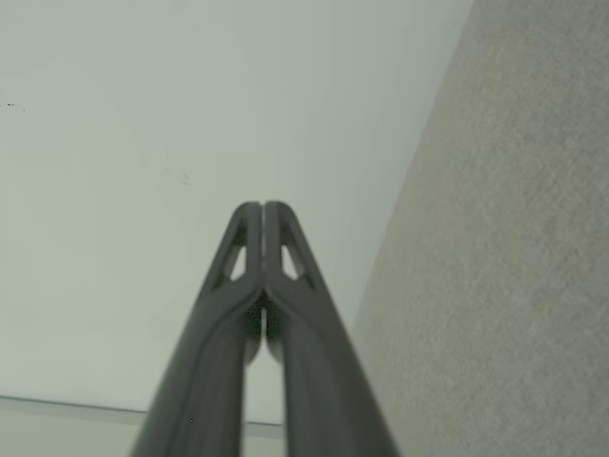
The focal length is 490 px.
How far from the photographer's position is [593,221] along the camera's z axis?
0.693 feet

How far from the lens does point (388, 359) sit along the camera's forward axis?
17.87 inches

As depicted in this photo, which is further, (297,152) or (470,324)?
(297,152)

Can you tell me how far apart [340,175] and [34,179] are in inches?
17.74

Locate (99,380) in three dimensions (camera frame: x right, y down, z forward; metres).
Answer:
(-0.433, 0.320, 1.019)

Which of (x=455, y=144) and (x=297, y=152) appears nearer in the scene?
(x=455, y=144)

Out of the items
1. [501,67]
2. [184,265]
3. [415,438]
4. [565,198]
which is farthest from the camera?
[184,265]

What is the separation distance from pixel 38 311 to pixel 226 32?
644mm

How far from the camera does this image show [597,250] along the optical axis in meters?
0.21

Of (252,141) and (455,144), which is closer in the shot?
(455,144)

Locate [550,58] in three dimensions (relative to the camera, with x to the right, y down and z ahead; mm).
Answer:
(124, -86, 249)

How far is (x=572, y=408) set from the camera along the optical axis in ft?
0.72

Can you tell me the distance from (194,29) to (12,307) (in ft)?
2.13

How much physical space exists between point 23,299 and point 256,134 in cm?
55.9

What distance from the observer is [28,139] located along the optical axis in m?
0.64

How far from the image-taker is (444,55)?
1.884 feet

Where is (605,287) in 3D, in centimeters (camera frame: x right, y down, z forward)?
(11.8, 2.3, 20.4)

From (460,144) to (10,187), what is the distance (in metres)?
0.65

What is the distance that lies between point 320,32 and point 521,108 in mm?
342

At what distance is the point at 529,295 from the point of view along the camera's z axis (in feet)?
0.82

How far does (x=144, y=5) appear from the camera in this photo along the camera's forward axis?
1.735 ft

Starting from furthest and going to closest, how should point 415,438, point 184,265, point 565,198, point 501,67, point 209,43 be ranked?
point 184,265
point 209,43
point 415,438
point 501,67
point 565,198

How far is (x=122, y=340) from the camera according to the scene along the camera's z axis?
931mm
